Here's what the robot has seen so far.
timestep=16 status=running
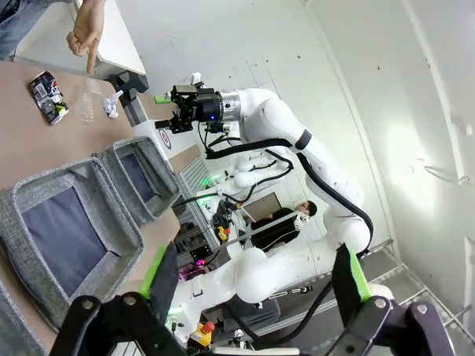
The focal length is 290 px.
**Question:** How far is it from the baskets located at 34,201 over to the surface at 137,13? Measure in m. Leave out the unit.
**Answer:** 3.35

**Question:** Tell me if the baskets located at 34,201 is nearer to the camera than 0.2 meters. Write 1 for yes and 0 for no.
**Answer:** 0

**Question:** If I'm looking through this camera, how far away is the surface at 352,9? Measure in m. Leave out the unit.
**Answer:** 2.32

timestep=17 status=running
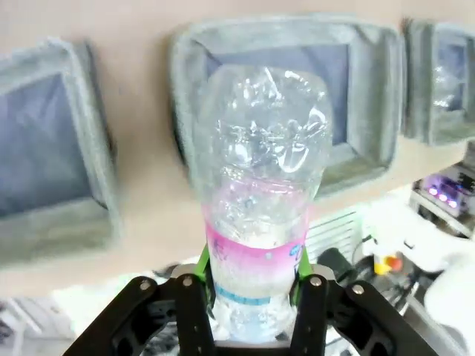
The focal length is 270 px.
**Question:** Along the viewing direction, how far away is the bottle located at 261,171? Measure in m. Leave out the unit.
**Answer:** 0.09

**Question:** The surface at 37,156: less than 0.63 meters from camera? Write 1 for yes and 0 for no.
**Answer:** 1

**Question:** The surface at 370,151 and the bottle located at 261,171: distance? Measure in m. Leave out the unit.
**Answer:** 0.36

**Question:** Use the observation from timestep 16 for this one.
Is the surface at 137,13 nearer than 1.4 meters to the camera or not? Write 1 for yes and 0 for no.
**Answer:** 0

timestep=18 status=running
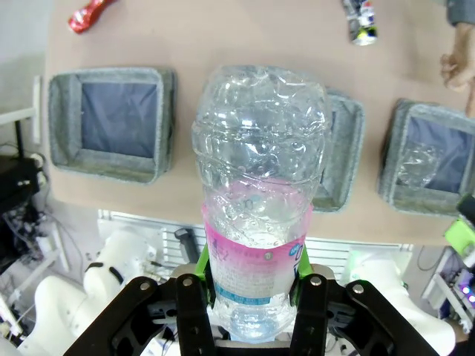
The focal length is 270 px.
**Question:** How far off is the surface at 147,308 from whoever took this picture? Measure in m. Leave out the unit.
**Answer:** 0.10

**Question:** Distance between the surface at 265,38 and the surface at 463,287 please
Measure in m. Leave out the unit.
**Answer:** 2.49

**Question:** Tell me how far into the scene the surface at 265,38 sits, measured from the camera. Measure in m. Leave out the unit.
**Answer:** 0.47

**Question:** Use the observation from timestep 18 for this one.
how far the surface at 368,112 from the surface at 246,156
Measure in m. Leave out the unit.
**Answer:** 0.51

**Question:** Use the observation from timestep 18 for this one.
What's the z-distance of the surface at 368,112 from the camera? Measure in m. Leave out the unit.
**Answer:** 0.50

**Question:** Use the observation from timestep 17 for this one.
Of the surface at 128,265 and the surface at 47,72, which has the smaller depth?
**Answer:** surface at 47,72

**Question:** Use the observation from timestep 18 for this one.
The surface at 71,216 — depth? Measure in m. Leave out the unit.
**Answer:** 1.80

